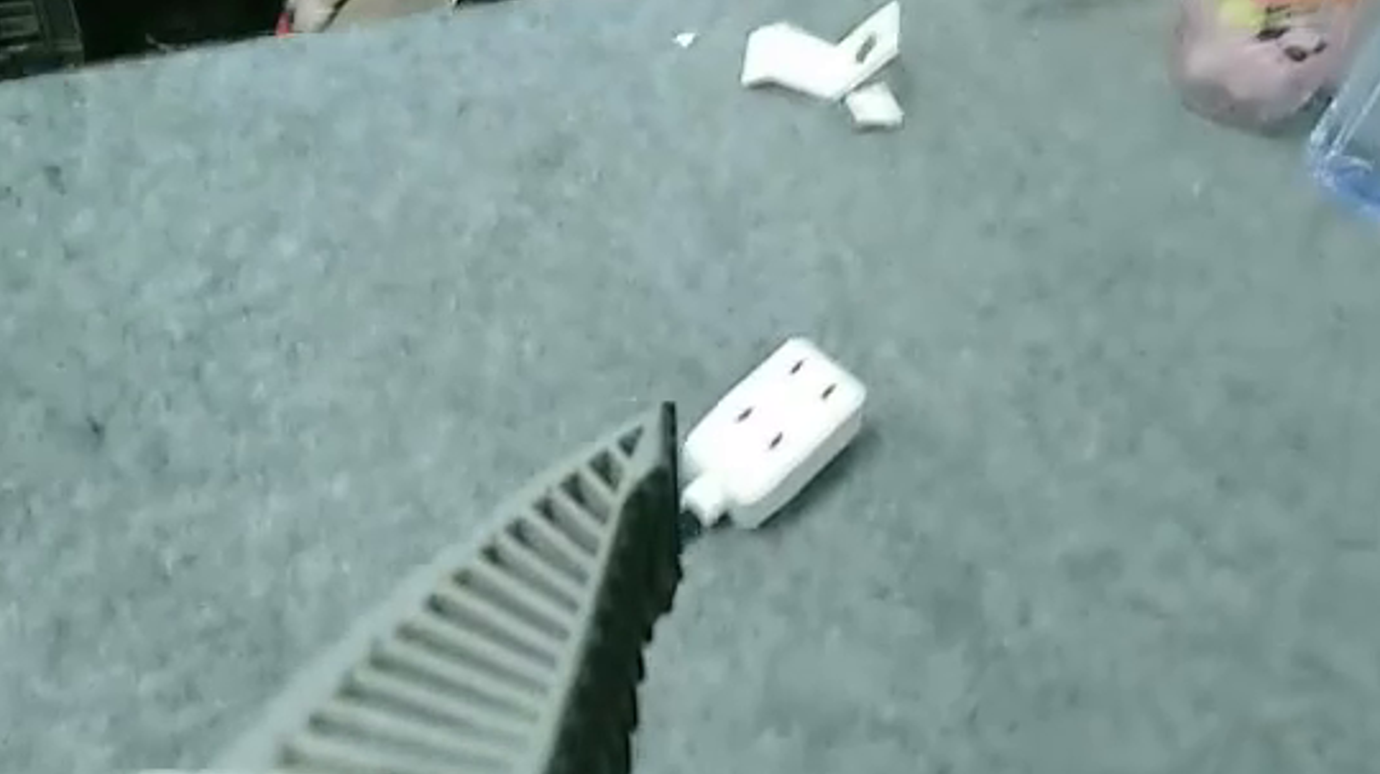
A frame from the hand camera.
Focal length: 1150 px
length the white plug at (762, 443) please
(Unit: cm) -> 5.9 cm
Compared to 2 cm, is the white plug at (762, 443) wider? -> yes
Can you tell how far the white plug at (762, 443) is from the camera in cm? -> 31.7 cm
